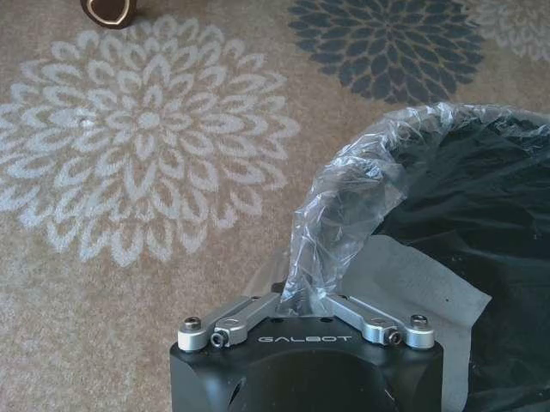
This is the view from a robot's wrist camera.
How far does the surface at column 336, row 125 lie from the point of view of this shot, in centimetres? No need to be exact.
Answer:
54 cm, roughly.
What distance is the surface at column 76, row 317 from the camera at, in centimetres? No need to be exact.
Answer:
Roughly 40 cm.
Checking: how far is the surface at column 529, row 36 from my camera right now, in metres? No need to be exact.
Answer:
It's 0.66 m away.
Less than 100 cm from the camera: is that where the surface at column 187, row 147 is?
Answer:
yep
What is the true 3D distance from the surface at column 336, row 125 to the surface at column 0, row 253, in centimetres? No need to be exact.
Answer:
Around 49 cm.
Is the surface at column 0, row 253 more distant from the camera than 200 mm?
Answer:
yep
